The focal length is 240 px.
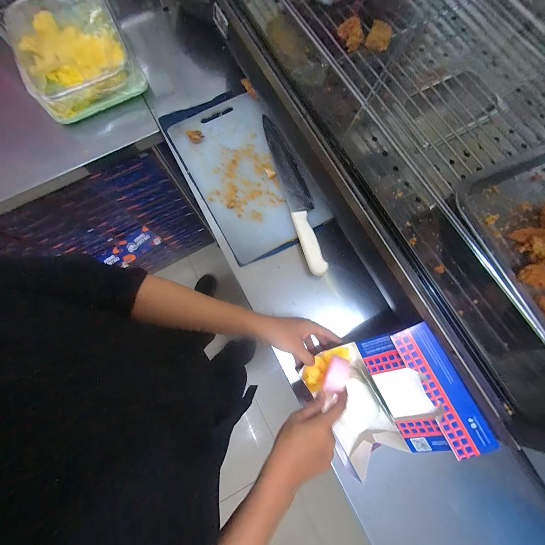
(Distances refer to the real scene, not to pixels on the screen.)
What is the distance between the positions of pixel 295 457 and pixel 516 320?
0.38 meters

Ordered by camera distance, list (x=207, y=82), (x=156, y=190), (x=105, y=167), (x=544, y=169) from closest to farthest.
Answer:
(x=544, y=169)
(x=105, y=167)
(x=156, y=190)
(x=207, y=82)

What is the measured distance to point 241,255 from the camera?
45.9 centimetres

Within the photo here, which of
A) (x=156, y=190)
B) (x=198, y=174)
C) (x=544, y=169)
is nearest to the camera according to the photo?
(x=544, y=169)

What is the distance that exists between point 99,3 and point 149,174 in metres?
0.43

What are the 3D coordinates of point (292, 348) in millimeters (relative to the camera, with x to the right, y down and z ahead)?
(30, 115, 363)

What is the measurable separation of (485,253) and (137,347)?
639 millimetres

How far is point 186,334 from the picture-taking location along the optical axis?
0.58 metres

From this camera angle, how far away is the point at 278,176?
0.49 meters

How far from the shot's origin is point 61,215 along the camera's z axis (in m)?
0.77

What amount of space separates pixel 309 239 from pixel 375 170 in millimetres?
155

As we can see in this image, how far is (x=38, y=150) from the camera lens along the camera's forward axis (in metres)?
0.85

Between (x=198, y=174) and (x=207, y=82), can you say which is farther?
(x=207, y=82)

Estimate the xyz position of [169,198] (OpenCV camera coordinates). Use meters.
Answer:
(-0.334, -0.238, 0.769)

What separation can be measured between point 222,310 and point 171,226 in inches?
29.27

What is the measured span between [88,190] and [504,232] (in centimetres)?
94.4

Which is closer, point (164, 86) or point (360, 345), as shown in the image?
point (360, 345)

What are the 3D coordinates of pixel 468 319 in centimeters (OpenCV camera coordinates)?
(32.7, 7.9, 39.6)

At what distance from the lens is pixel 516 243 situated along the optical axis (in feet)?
0.96

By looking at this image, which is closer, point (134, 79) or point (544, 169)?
point (544, 169)

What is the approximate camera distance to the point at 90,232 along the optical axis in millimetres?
898

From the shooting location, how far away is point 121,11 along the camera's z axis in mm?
632

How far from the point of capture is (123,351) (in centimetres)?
50.6
